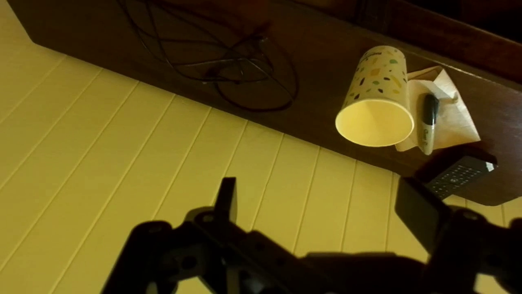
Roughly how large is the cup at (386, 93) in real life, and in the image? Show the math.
True span ≈ 12.5 cm
Opposite edges: (365, 145), (403, 54)
Apparent span = √((403 − 365)² + (145 − 54)²) = 99 px
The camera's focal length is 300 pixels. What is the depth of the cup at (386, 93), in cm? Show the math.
Depth = focal length × true span ÷ apparent span = 300 × 12.5 ÷ 99 = 37.9 cm
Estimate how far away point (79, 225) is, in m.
0.484
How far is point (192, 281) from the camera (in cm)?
46.7
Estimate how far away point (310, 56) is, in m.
0.441
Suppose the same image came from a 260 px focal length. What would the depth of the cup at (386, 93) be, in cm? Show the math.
Depth = focal length × true span ÷ apparent span = 260 × 12.5 ÷ 99 = 32.8 cm
